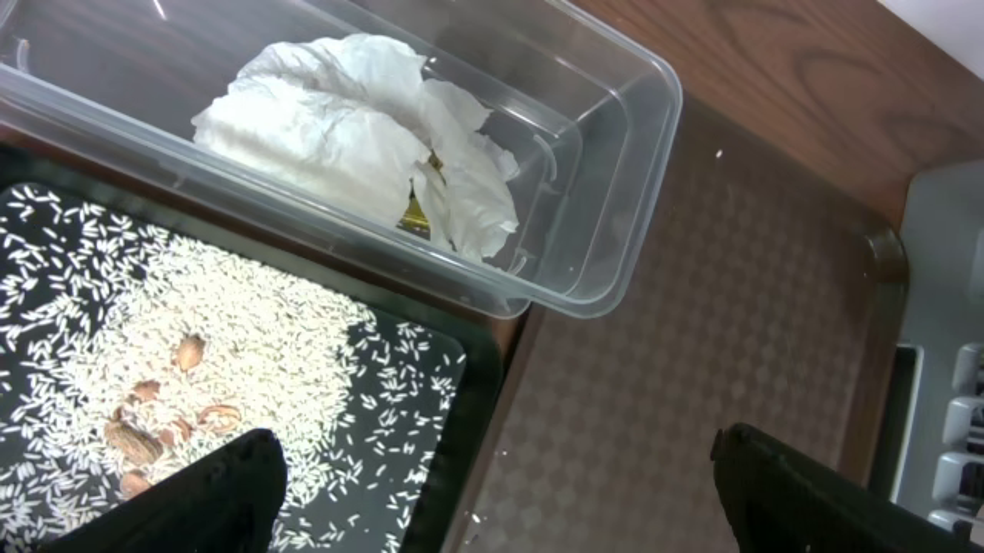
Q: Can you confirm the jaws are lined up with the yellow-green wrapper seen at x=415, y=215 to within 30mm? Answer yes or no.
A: No
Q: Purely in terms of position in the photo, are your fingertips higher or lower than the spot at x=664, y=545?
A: Higher
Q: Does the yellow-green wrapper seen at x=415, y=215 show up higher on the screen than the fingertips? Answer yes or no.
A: Yes
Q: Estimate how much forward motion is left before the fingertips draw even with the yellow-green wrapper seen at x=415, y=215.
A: Approximately 16.5cm
